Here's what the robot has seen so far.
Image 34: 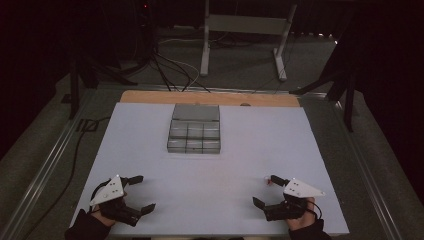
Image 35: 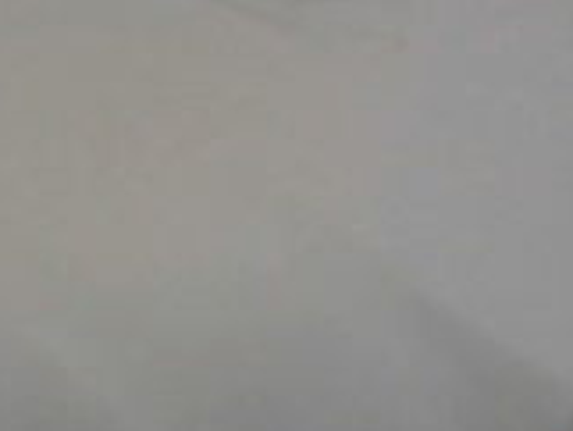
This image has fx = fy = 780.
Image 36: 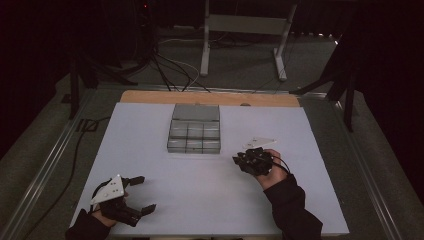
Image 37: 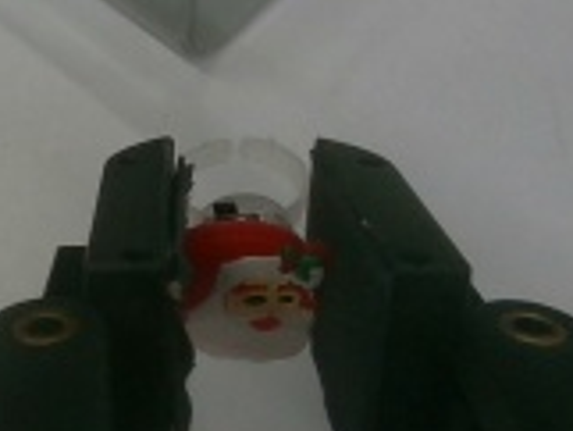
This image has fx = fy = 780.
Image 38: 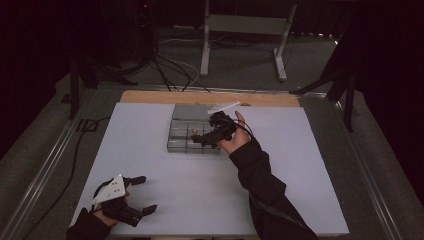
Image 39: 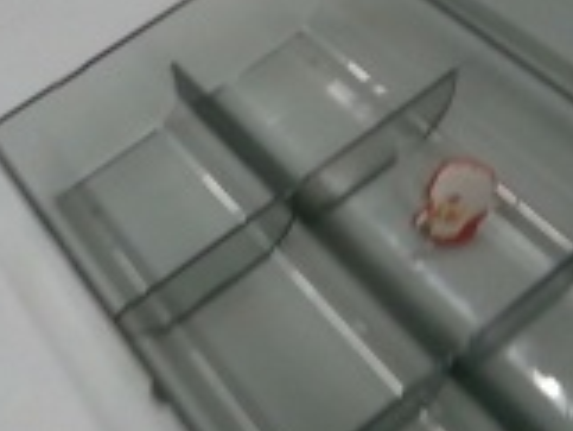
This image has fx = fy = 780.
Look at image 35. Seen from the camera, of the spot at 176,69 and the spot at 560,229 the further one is the spot at 176,69.
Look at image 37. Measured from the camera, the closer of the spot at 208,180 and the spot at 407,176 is the spot at 208,180.
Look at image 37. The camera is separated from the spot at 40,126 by 188 mm.
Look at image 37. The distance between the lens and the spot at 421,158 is 199 mm.
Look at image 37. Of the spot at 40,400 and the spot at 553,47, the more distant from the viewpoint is the spot at 553,47.
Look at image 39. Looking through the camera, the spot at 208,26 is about 237 mm away.
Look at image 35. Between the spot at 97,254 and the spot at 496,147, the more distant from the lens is the spot at 496,147.
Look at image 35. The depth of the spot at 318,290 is 189 mm.
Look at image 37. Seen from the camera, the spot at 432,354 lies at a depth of 78 mm.
